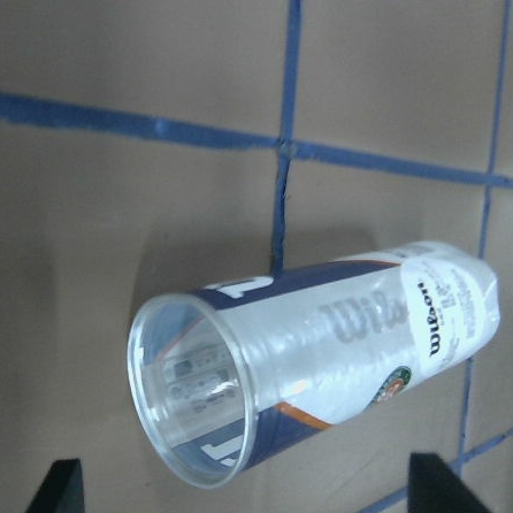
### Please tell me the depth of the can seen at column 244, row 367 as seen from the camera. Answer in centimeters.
18.4

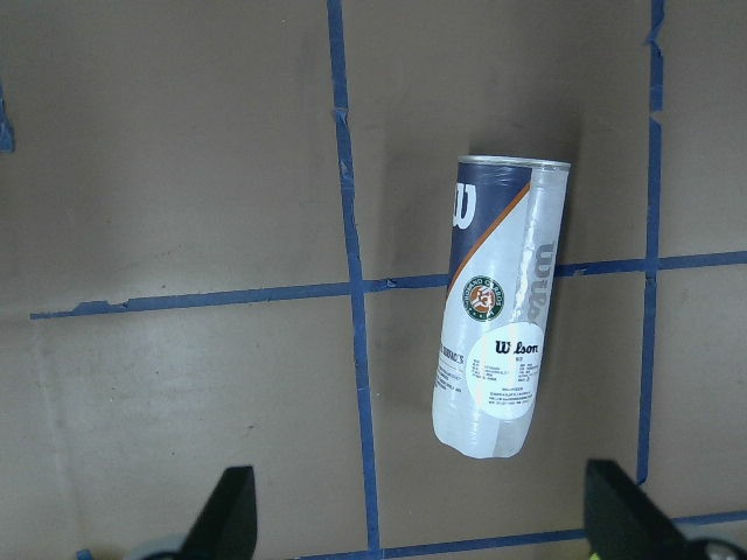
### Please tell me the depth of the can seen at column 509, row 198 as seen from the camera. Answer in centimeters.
34.9

